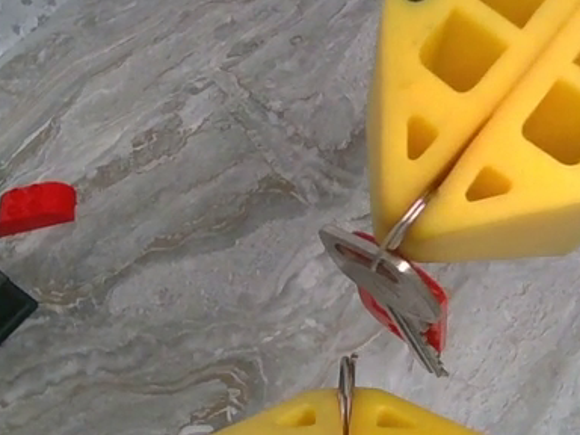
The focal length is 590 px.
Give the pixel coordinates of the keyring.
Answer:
[345,385]

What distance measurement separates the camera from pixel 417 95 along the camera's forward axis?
3.51 inches

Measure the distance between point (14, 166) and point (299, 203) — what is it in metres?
0.265

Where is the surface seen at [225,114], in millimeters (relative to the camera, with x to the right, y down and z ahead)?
(-57, -93, 538)

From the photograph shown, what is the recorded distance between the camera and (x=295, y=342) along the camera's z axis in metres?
0.405

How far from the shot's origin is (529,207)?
0.083 meters

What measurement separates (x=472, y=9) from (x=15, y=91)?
1.976 feet

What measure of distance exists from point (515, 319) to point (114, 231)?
0.311 metres

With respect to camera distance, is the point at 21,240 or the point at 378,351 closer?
the point at 378,351

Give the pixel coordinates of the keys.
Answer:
[402,305]

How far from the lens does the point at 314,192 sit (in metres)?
0.473

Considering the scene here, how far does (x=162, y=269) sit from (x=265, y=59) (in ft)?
0.771

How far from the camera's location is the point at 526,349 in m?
0.374

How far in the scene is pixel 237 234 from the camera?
1.517ft

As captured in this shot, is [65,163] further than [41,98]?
No

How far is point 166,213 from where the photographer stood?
1.593ft

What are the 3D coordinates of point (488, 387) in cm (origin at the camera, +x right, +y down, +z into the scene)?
(12.5, 10.7, 36.5)

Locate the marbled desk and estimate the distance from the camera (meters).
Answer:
(192, 144), 0.524 meters

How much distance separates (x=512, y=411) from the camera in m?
0.354

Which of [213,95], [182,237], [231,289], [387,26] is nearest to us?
[387,26]
